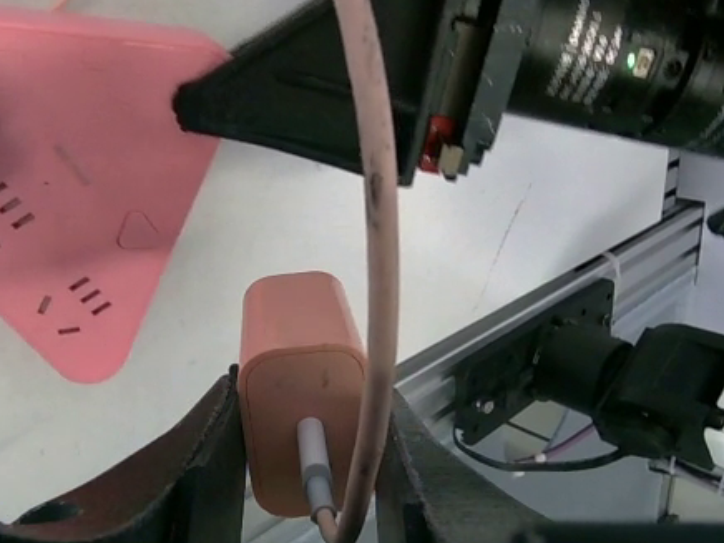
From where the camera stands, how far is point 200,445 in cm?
10.0

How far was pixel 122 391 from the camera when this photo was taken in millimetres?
288

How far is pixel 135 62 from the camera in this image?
0.22m

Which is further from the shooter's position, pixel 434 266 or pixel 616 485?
pixel 616 485

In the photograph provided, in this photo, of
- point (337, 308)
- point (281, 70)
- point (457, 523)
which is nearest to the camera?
point (457, 523)

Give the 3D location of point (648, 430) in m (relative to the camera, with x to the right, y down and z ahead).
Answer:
(0.182, 0.101, 0.410)

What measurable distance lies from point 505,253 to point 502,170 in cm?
6.1

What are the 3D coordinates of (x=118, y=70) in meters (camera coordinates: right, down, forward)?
(-0.080, -0.066, 0.215)

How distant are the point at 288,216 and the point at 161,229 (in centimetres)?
9.5

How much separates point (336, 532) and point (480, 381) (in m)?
0.36

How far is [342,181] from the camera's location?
34.9cm

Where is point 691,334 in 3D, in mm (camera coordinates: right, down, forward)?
(215, 41, 426)

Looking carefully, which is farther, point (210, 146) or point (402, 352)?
point (402, 352)

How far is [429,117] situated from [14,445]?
0.693 feet

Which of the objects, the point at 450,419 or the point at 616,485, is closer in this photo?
the point at 450,419

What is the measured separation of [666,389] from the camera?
409 millimetres

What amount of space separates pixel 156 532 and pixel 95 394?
0.23m

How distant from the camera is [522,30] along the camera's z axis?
0.630ft

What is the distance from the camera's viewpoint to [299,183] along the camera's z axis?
12.98 inches

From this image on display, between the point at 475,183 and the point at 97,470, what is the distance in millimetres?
279

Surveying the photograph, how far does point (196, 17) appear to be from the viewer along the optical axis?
275 millimetres

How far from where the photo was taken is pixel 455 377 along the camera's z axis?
453 mm

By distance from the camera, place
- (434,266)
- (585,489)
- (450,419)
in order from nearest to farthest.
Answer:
1. (434,266)
2. (450,419)
3. (585,489)
